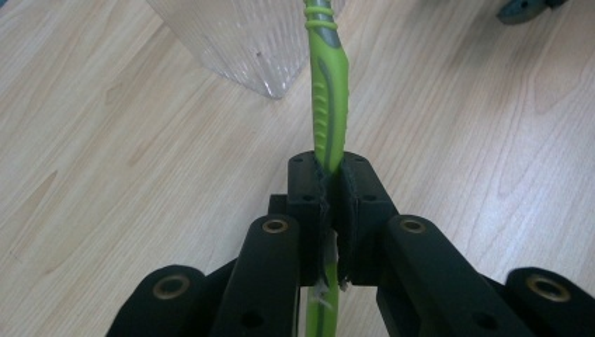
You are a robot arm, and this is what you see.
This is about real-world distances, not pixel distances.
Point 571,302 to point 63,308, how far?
0.256 meters
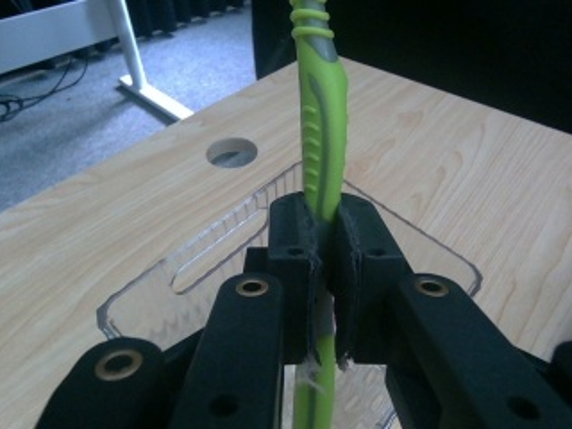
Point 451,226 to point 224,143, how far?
0.226 meters
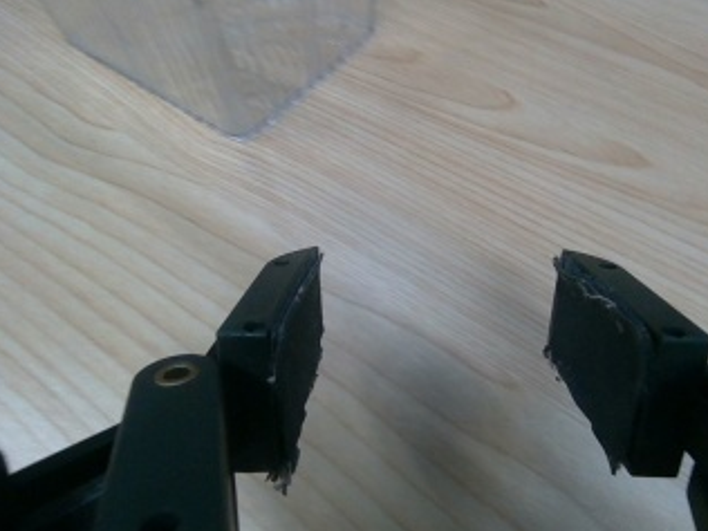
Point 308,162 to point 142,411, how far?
0.116 meters
